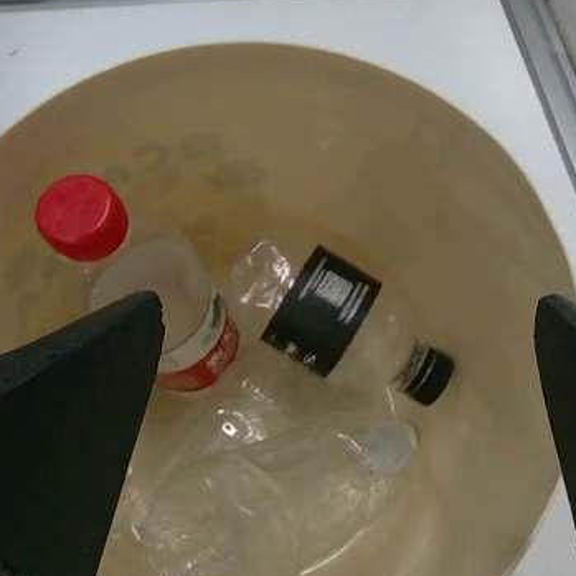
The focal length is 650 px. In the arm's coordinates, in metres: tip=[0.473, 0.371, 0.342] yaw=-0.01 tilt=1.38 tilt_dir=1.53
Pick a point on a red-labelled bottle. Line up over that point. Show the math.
Red-labelled bottle: at (83, 220)
Going straight down, the gripper lands at: (285, 479)
Gap right in the picture ≈ -0.089 m
Gap up in the picture ≈ 0.061 m
Picture right, in the arm's axes = (cos(yaw), sin(yaw)) = (cos(-0.01), sin(-0.01)) = (1.000, -0.010)
Picture up, in the arm's axes = (-sin(yaw), cos(yaw)) = (0.010, 1.000)
Move = gap right · picture right + gap up · picture up = -0.089 · (1.000, -0.010) + 0.061 · (0.010, 1.000) = (-0.088, 0.062) m
Goal = tip + move = (0.473, 0.371) + (-0.088, 0.062) = (0.385, 0.433) m
Length of the move = √((-0.088)² + 0.062²) = 0.108 m
Lined up before the move (within 0.02 m)? 0.108 ≥ 0.02, so no
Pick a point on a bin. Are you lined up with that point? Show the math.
Bin: at (230, 139)
Going straight down, the gripper lands at: (285, 479)
Gap right in the picture ≈ -0.043 m
Gap up in the picture ≈ 0.129 m
Picture right, in the arm's axes = (cos(yaw), sin(yaw)) = (cos(-0.01), sin(-0.01)) = (1.000, -0.010)
Picture up, in the arm's axes = (-sin(yaw), cos(yaw)) = (0.010, 1.000)
Move = gap right · picture right + gap up · picture up = -0.043 · (1.000, -0.010) + 0.129 · (0.010, 1.000) = (-0.042, 0.129) m
Goal = tip + move = (0.473, 0.371) + (-0.042, 0.129) = (0.431, 0.500) m
Length of the move = √((-0.042)² + 0.129²) = 0.136 m
Lined up (within 0.02 m)? 0.136 ≥ 0.02, so no
